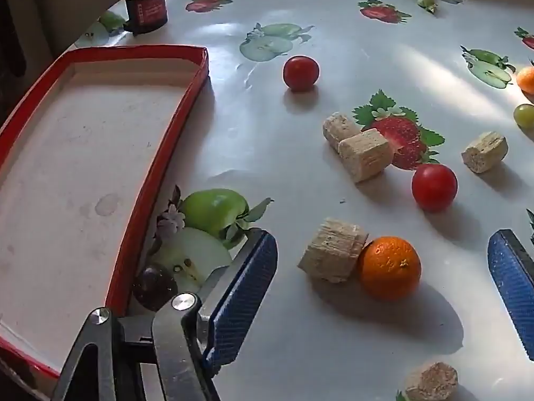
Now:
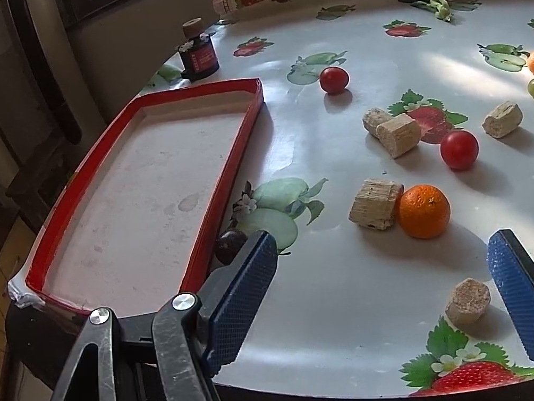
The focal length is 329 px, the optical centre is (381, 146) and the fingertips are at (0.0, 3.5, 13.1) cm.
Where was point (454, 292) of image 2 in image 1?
[420, 376]
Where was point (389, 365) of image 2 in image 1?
out of view
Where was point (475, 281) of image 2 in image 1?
[443, 364]
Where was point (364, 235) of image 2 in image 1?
[315, 288]
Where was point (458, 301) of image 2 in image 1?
[423, 387]
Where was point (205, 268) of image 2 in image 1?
[125, 301]
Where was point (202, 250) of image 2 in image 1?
[123, 275]
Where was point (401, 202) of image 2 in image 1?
[366, 260]
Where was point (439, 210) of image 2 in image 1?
[410, 275]
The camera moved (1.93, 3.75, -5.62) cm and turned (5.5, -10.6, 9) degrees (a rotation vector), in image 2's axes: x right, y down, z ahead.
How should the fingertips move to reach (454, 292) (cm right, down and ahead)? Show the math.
Match in image 1: (420, 376)
Lens distortion: too large to triangulate
Estimated depth ≈ 17.0 cm
Right of the camera ≈ 4.1 cm
Down from the camera ≈ 8.3 cm
From the fingertips = (right, down, depth) - fingertips = (4.1, 8.3, 17.0) - (0.0, 3.5, 13.1) = (4.1, 4.8, 3.9) cm
Between the fingers? no
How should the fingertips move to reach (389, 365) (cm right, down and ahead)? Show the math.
Match in image 1: out of view, so can't triangulate
Estimated depth ≈ 15.5 cm
Right of the camera ≈ 0.4 cm
Down from the camera ≈ 12.3 cm
From the fingertips = (right, down, depth) - fingertips = (0.4, 12.3, 15.5) - (0.0, 3.5, 13.1) = (0.4, 8.8, 2.4) cm
Between the fingers? no
